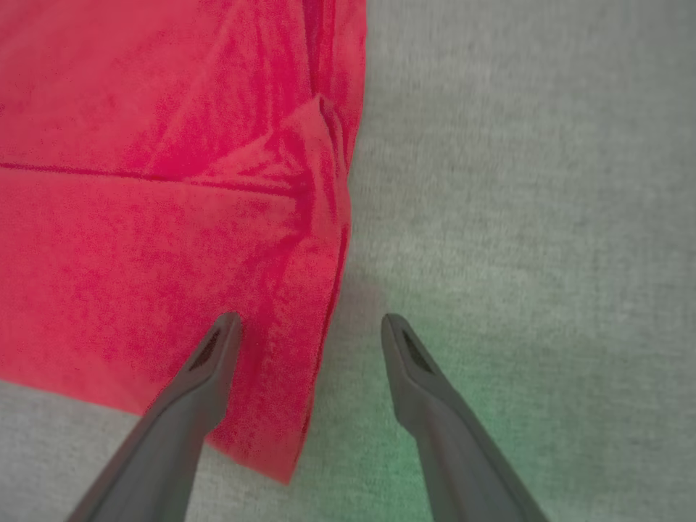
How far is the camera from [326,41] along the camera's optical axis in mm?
130

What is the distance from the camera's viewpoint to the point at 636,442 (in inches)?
4.68

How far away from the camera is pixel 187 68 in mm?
123

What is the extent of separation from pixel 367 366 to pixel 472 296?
0.135 feet

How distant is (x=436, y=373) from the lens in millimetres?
86

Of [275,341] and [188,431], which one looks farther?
[275,341]

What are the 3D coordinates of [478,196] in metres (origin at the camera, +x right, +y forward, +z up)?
(0.044, 0.129, 0.022)

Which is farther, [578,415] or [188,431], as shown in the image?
[578,415]

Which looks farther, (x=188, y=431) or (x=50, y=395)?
(x=50, y=395)

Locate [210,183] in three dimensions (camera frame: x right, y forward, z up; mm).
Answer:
(-46, 116, 26)

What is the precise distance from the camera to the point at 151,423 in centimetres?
6.5

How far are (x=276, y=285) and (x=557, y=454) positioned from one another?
10.2 centimetres

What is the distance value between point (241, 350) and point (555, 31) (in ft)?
0.55

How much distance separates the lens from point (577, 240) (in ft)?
0.42

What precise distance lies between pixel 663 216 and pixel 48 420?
224 millimetres

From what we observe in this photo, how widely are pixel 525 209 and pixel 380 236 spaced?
0.05 metres

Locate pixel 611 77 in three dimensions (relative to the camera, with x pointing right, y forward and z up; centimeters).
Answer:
(9.9, 14.2, 6.9)

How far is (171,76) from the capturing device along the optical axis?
0.12 metres

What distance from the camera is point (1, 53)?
0.12 meters

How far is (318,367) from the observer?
0.12 metres

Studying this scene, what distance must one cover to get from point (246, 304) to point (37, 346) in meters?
0.07
